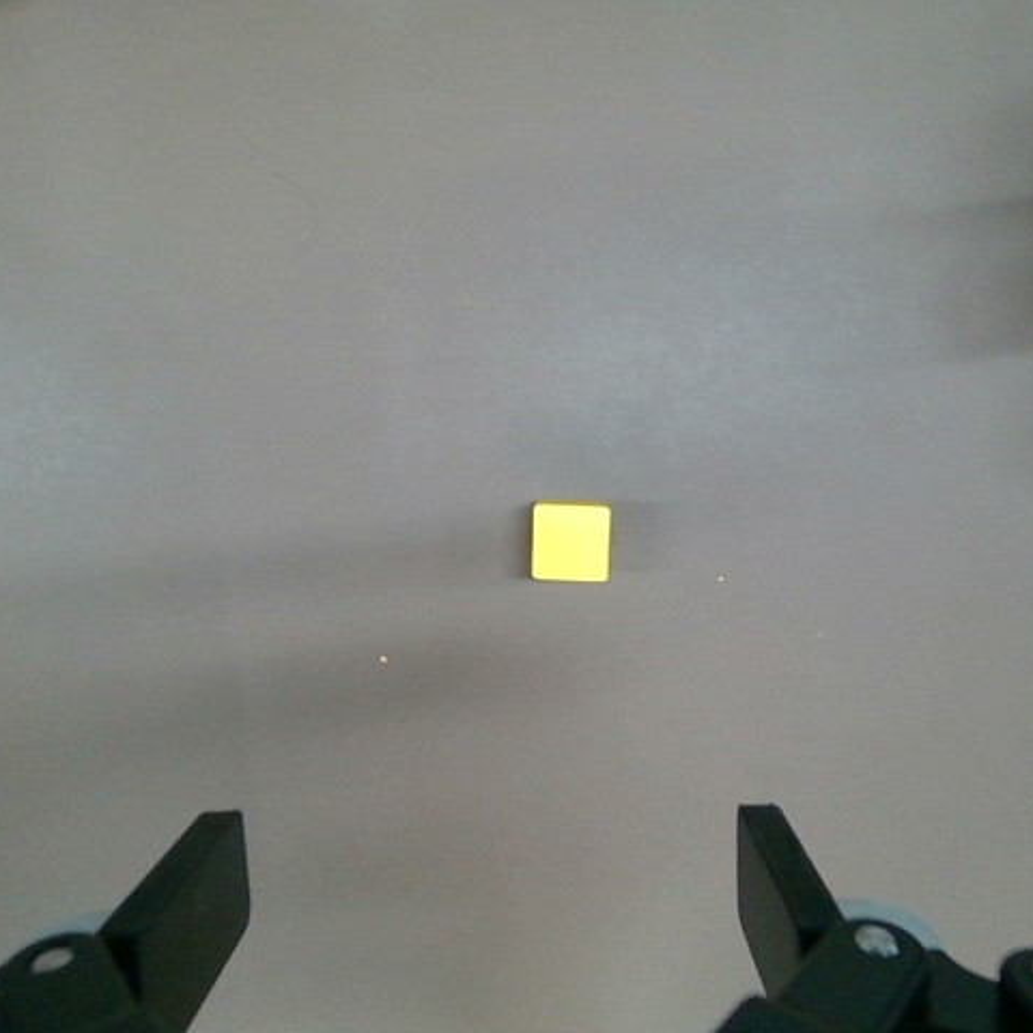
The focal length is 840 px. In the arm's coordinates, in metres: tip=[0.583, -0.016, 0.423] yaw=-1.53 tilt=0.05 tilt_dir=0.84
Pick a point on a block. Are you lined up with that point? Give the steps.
Block: at (571, 543)
Where the gripper would land: (546, 563)
Error right in the picture ≈ 0.017 m
Error up in the picture ≈ 0.013 m
Picture right, in the arm's axes = (cos(yaw), sin(yaw)) = (cos(-1.53), sin(-1.53)) = (0.041, -0.999)
Picture up, in the arm's axes = (-sin(yaw), cos(yaw)) = (0.999, 0.041)
Move = error right * picture right + error up * picture up = 0.017 * (0.041, -0.999) + 0.013 * (0.999, 0.041) = (0.014, -0.016) m
Goal = tip + move = (0.583, -0.016) + (0.014, -0.016) = (0.597, -0.032) m
Length of the move = sqrt(0.014^2 + (-0.016)^2) = 0.021 m
Lined up (within 0.02 m)? 0.021 >= 0.02, so no
